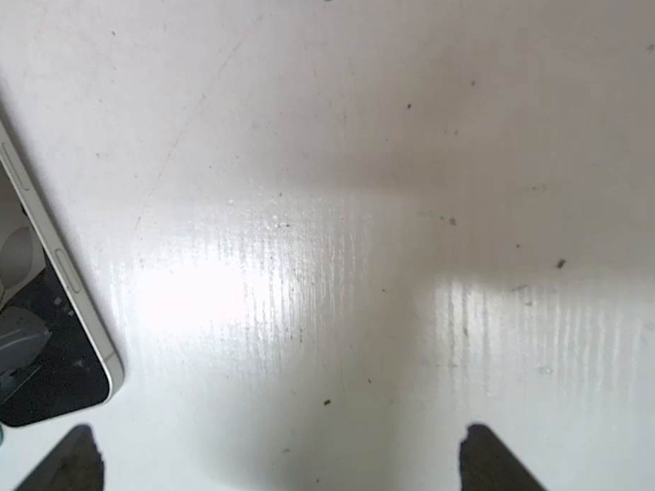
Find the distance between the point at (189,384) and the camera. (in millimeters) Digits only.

186

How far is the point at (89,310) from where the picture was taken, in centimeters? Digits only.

18.2

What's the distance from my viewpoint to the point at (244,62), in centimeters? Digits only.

14.3

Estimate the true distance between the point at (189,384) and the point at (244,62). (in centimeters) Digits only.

11.5

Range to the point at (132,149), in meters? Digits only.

0.160

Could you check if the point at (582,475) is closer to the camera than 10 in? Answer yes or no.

yes

